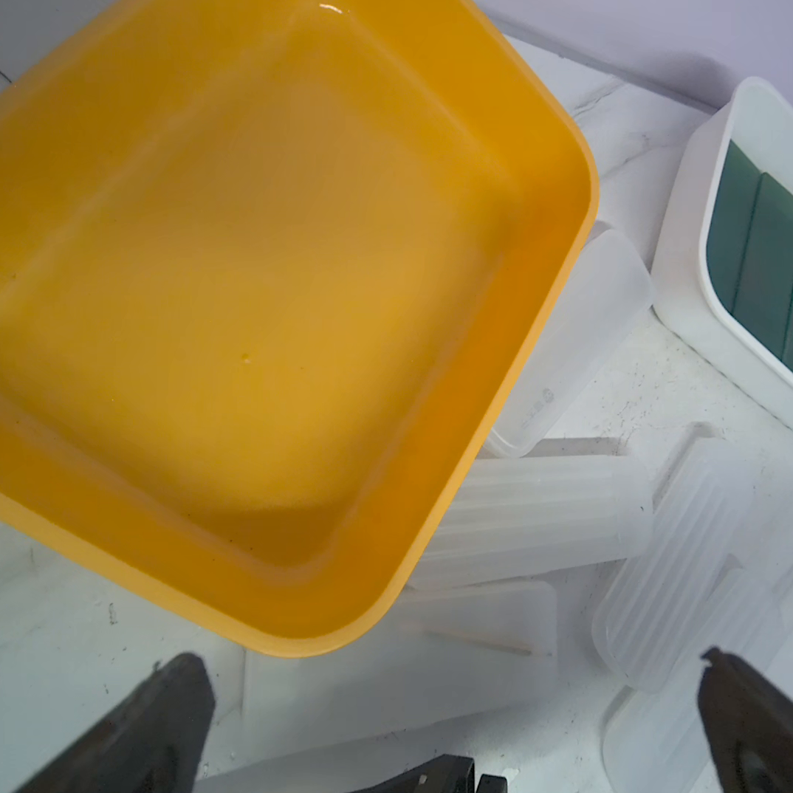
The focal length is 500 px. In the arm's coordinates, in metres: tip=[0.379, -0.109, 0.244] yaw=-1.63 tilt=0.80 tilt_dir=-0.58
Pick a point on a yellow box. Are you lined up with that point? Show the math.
Yellow box: pixel (182, 313)
Where the gripper would land if lowered vertically: (290, 569)
Offset right in the image: about -0.068 m
Offset up in the image: about 0.133 m
Image right, in the arm's axes = (cos(yaw), sin(yaw)) = (cos(-1.63), sin(-1.63)) = (-0.059, -0.998)
Image up, in the arm's axes = (-sin(yaw), cos(yaw)) = (0.998, -0.059)
Move = offset right * image right + offset up * image up = -0.068 * (-0.059, -0.998) + 0.133 * (0.998, -0.059) = (0.137, 0.060) m
Goal = tip + move = (0.379, -0.109) + (0.137, 0.060) = (0.516, -0.049) m
Length of the move = sqrt(0.137^2 + 0.060^2) = 0.150 m
Lined up (within 0.02 m)? 0.150 >= 0.02, so no
